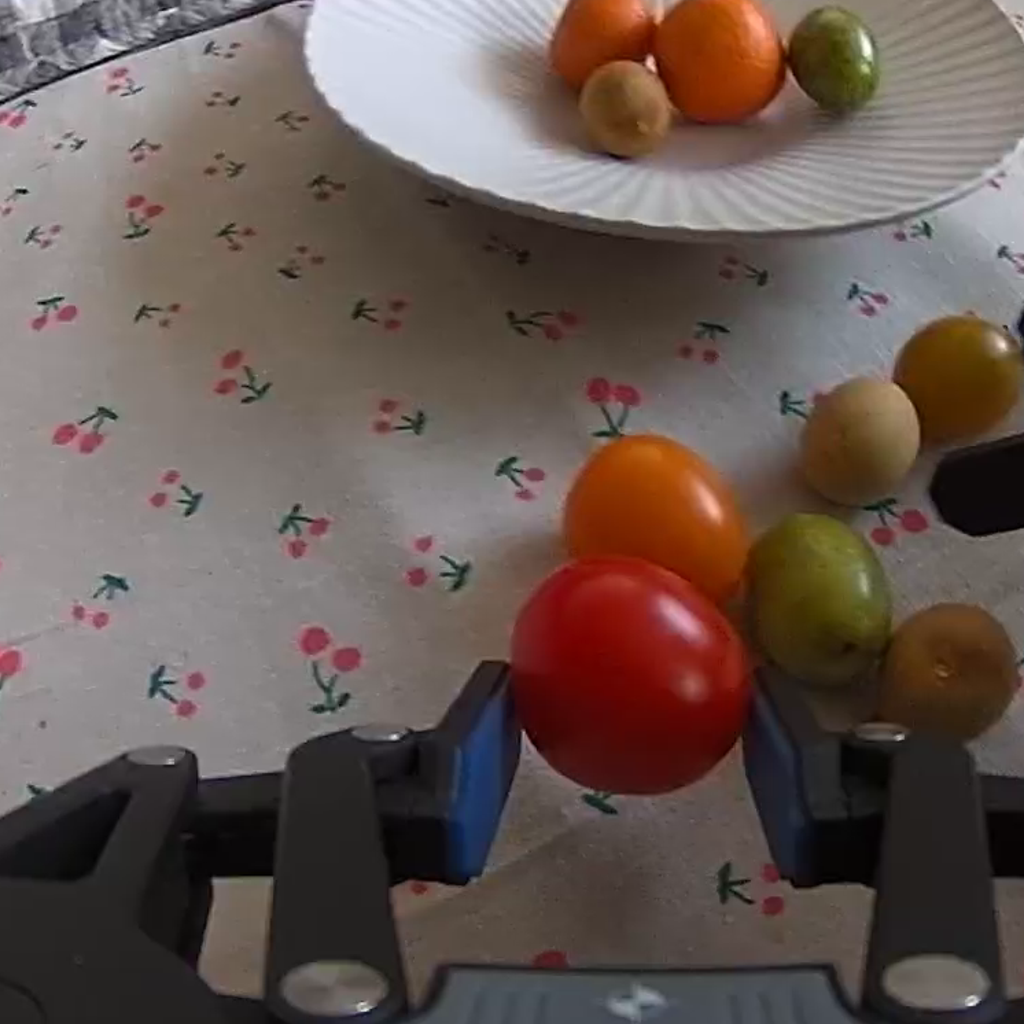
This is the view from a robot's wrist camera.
To grab the brown fruit at [947, 670], should the gripper move toward the right or left side of the image?
(a) left
(b) right
(b) right
Suppose someone at the camera is told the red tomato at [627, 674] is rightward of the brown fruit at [947, 670]. Were they told the truth?
(a) no
(b) yes
(a) no
